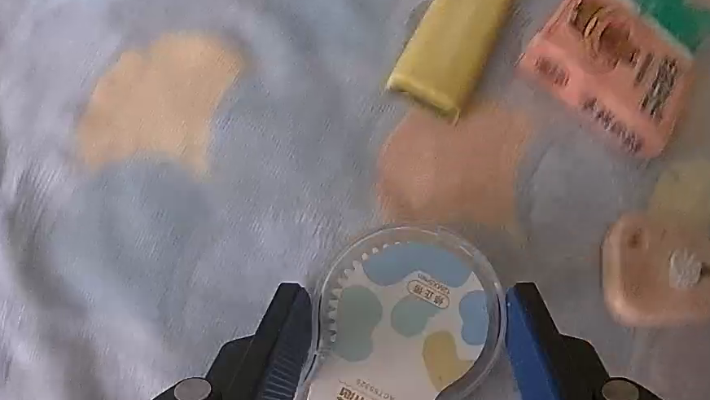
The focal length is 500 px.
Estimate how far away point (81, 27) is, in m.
0.137
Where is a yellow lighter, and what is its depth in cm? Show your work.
Pixel: (438, 69)
Opposite edges: (431, 3), (495, 39)
Apparent span = √((495 − 431)² + (39 − 3)²) = 73 px
Real span ≈ 2.3 cm
Distance = focal length × real span ÷ apparent span = 500 × 2.3 ÷ 73 = 15.8 cm
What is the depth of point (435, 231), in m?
0.128
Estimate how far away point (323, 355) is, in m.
0.112
